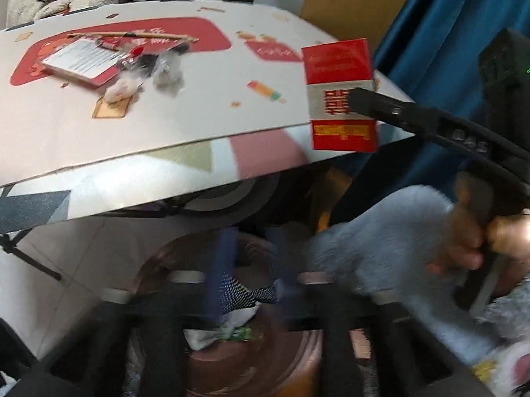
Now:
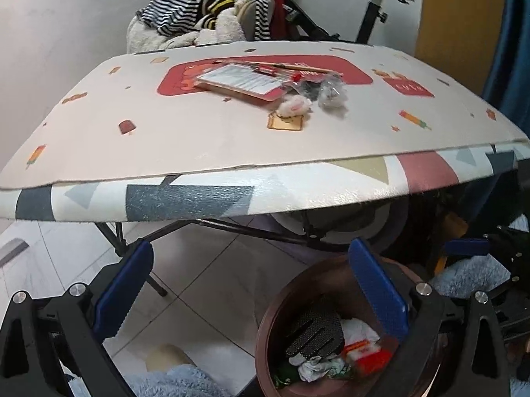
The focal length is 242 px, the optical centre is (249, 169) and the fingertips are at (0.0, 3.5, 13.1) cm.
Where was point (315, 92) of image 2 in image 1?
[152, 67]
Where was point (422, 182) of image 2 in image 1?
[256, 167]
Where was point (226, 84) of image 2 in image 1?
[64, 68]
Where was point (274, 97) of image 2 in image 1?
[104, 79]
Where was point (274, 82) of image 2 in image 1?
[112, 59]
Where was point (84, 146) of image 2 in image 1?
out of view
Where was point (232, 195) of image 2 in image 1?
[53, 202]
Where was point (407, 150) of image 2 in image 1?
[244, 129]
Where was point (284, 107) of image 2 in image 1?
[108, 92]
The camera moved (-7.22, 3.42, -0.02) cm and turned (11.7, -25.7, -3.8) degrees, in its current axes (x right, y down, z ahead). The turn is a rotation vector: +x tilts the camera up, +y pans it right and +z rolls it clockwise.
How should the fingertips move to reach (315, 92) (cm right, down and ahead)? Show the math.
In image 1: (152, 67)
Lens distortion: too large to triangulate
Depth by eye: about 29.1 cm
Right of the camera: about 8.5 cm
Down from the camera: about -9.9 cm
From the fingertips = (right, down, depth) - fingertips = (8.5, -9.9, 29.1) - (0.0, 3.5, 13.1) = (8.5, -13.4, 16.0) cm
Would the fingertips close on that exact spot? no
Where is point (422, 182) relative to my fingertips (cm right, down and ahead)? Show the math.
In image 1: (256, 167)
Lens distortion: too large to triangulate
Depth by eye: about 20.3 cm
Right of the camera: about 17.9 cm
Down from the camera: about 1.4 cm
From the fingertips = (right, down, depth) - fingertips = (17.9, 1.4, 20.3) - (0.0, 3.5, 13.1) = (17.9, -2.1, 7.2) cm
Would the fingertips close on that exact spot? no
